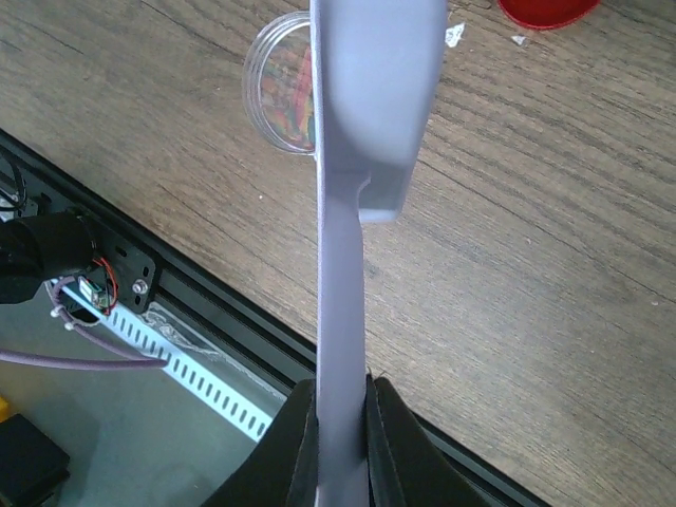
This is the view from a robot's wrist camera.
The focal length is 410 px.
Q: Of the two, point column 394, row 369 and point column 376, row 76, which one is farther back?
[A] point column 394, row 369 [B] point column 376, row 76
A: [A]
Q: Please tell me the depth of point column 345, row 372 as seen from the camera.
[A] 14 cm [B] 8 cm
A: [B]
Q: Say whether point column 593, row 317 is located less than 20 cm from the camera that shot this.
[A] No [B] Yes
A: [A]
Q: What's the distance to point column 637, row 276 from the camera position?
[A] 9 cm [B] 26 cm [C] 44 cm [D] 15 cm
A: [B]
Q: What depth does the camera see point column 230, row 176 at?
[A] 18 cm [B] 35 cm [C] 5 cm [D] 10 cm
A: [B]
Q: Estimate depth: point column 511, row 381.
[A] 30 cm [B] 117 cm [C] 59 cm
A: [A]
Q: Please estimate how far point column 230, row 176 lies from point column 637, row 276.
[A] 31 cm [B] 44 cm
A: [A]
